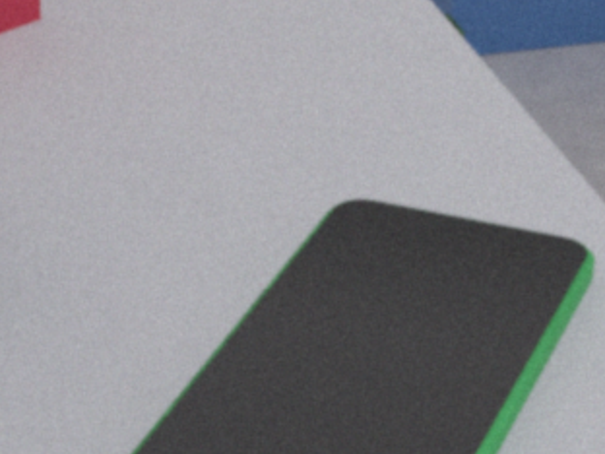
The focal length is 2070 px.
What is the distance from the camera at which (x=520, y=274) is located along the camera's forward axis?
0.54 metres

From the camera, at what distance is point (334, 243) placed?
549mm

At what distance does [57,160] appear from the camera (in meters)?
0.61

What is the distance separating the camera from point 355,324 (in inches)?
20.20

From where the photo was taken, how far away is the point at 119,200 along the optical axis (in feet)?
1.92
